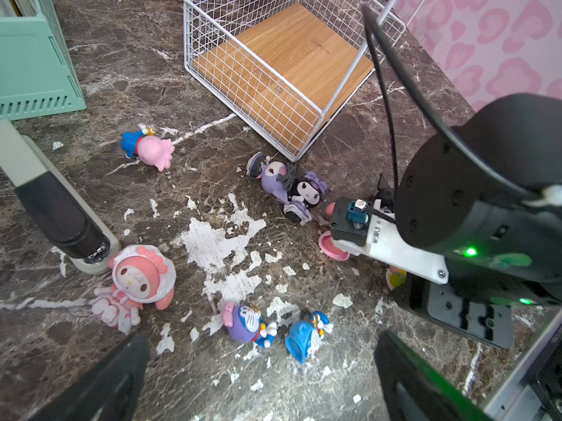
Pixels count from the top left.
(1) Tell me if the surface at (463, 350) is farther away than the surface at (460, 81).
(1) Yes (2) No
Solution: 2
(2) Estimate the distance from the camera to the surface at (179, 221).
(1) 47cm (2) 24cm
Solution: 2
(3) Give me the range from the camera to the surface at (64, 193).
(1) 16cm (2) 23cm (3) 33cm (4) 11cm
Solution: 1
(4) How much farther from the camera is the surface at (116, 37) than the surface at (70, 230)?
(1) 69cm (2) 32cm (3) 15cm
Solution: 3
